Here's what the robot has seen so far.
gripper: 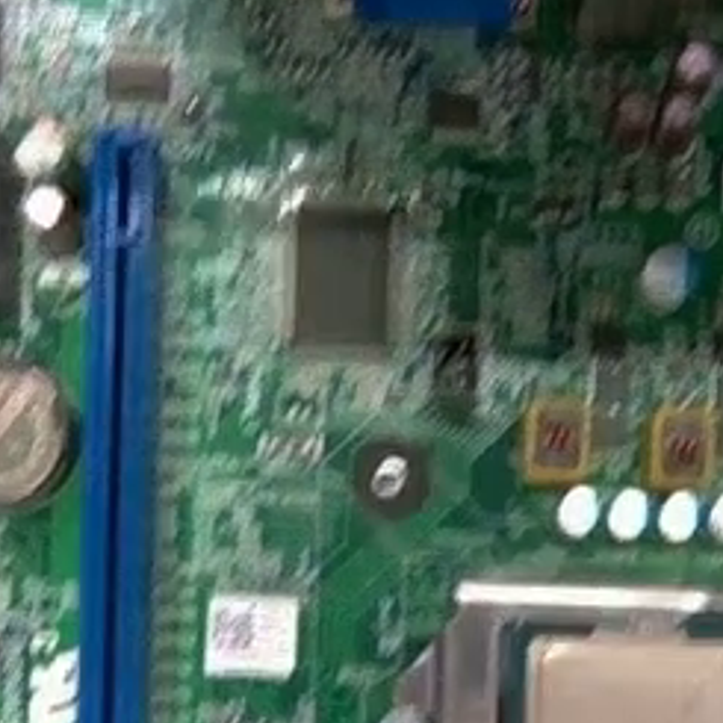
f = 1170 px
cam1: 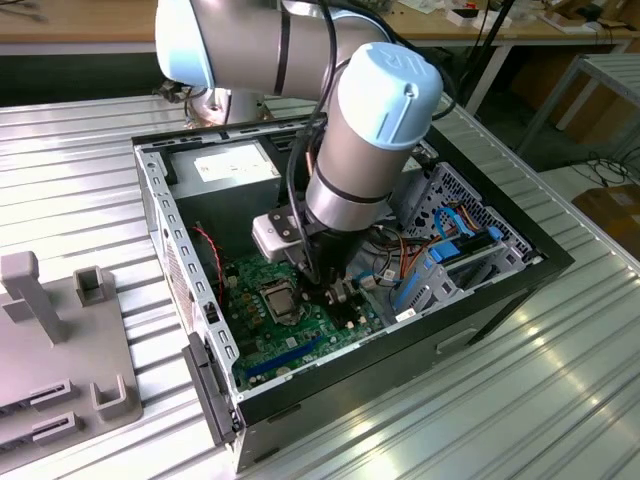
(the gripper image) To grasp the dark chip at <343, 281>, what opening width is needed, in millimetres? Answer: 15 mm.
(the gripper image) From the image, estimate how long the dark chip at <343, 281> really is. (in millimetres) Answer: 23 mm.
